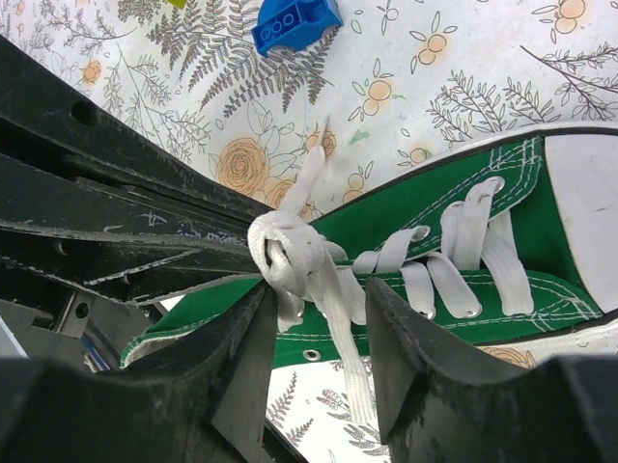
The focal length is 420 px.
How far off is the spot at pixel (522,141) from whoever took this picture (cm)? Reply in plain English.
In this image, the depth of the spot at pixel (522,141) is roughly 16.7 centimetres.

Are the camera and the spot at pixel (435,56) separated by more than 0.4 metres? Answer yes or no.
no

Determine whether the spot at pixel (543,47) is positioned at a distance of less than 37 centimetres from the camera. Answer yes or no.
yes

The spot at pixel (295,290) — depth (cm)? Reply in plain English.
The estimated depth of the spot at pixel (295,290) from the camera is 14.0 centimetres.

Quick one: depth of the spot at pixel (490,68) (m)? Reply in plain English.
The camera sees the spot at pixel (490,68) at a depth of 0.202 metres.

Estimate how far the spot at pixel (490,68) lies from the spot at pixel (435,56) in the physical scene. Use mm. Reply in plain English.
The distance separating the spot at pixel (435,56) and the spot at pixel (490,68) is roughly 29 millimetres.

